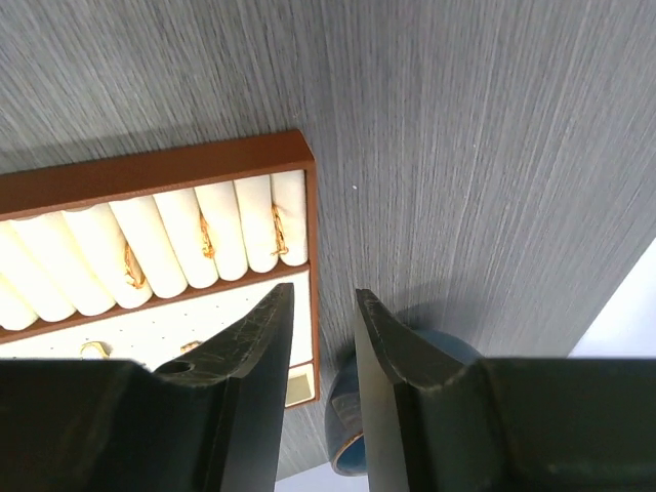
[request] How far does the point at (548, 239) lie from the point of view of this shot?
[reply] 28.7 cm
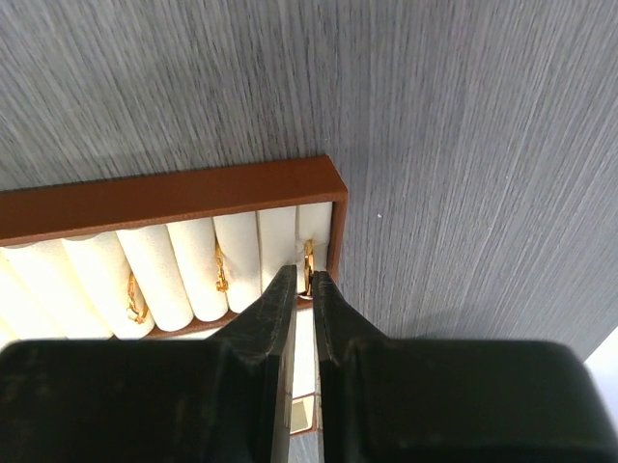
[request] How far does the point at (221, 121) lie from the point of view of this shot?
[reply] 12.2 cm
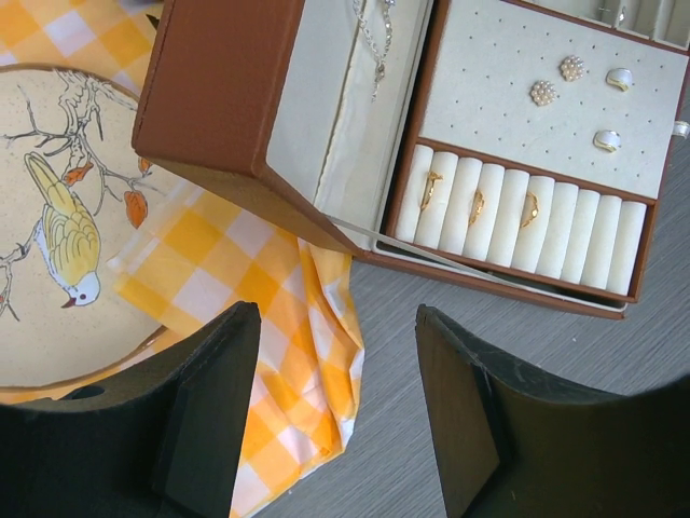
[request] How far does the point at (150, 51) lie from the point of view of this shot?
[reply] 28.7 cm
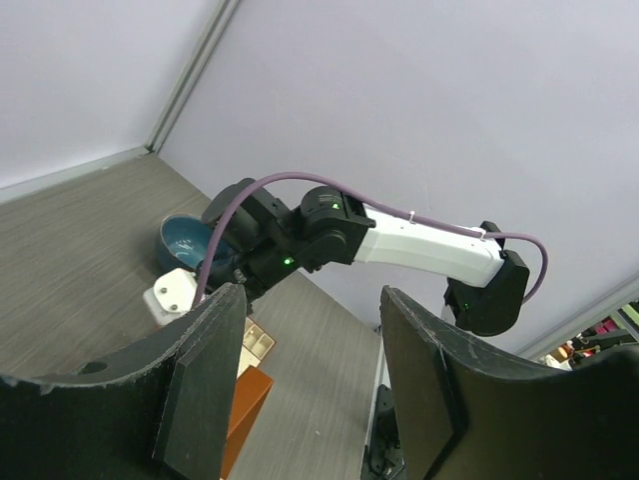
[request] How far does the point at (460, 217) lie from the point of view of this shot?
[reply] 84.9 cm
